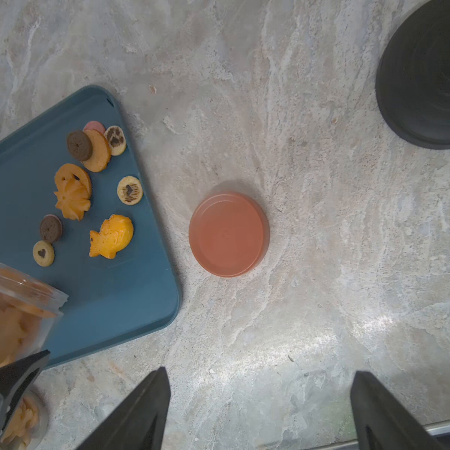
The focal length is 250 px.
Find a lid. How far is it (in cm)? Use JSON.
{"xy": [229, 231], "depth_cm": 25.8}
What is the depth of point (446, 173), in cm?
22.7
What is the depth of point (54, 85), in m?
0.310
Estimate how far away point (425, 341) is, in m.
0.239
